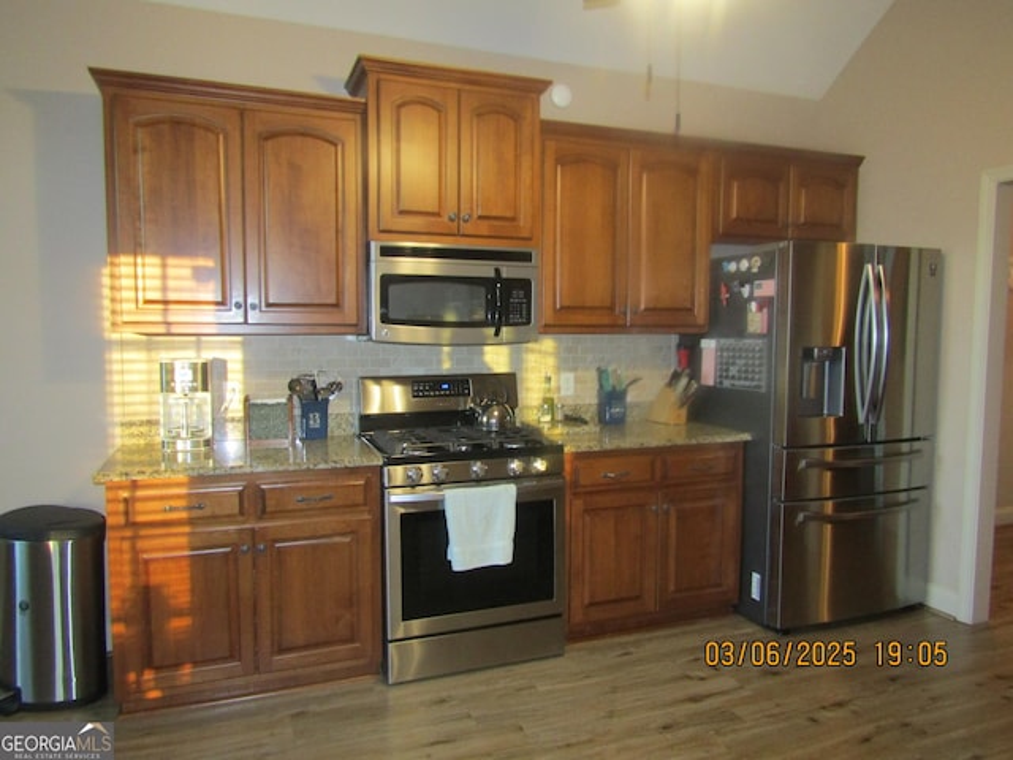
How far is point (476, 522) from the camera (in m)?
2.842
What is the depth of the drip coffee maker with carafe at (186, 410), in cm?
282.4
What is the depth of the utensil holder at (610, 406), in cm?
370.9
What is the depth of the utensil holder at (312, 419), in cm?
312.5
